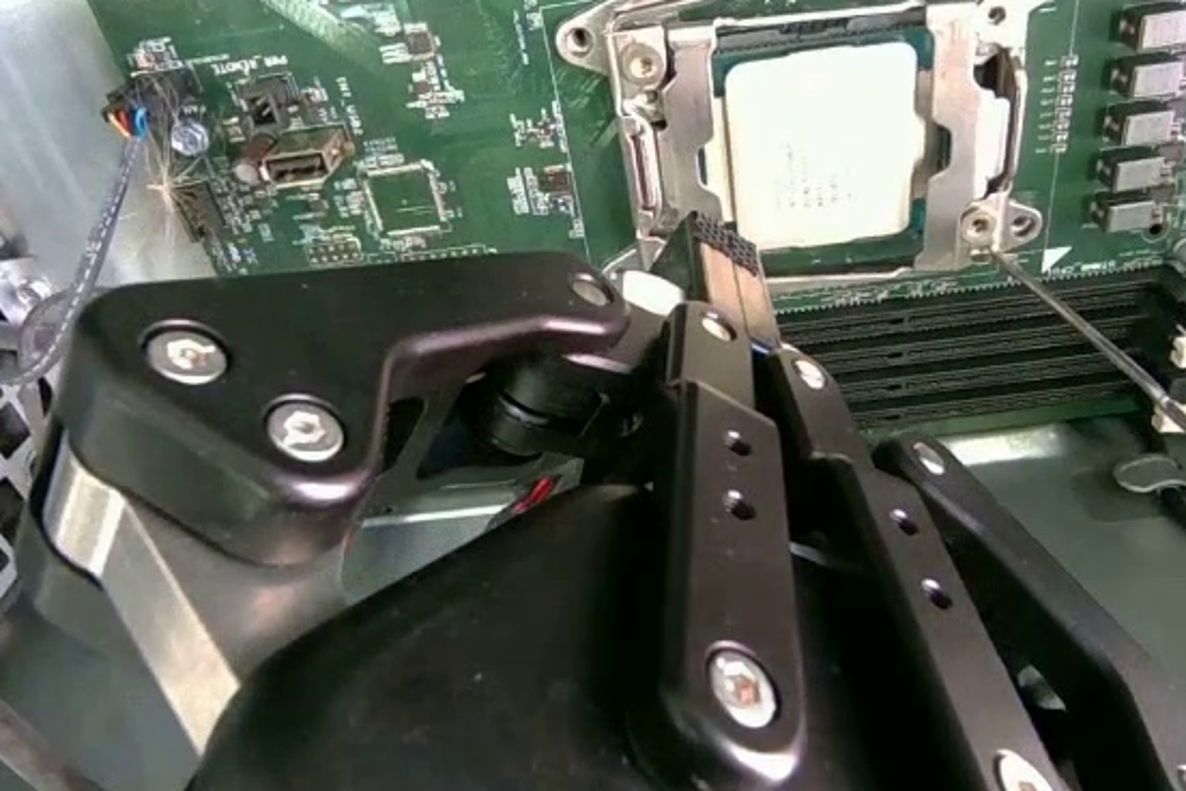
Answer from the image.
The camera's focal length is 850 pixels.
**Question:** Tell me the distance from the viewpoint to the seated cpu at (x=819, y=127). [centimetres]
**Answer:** about 17.4 centimeters

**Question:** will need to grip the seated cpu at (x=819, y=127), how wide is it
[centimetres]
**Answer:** about 4.2 centimeters

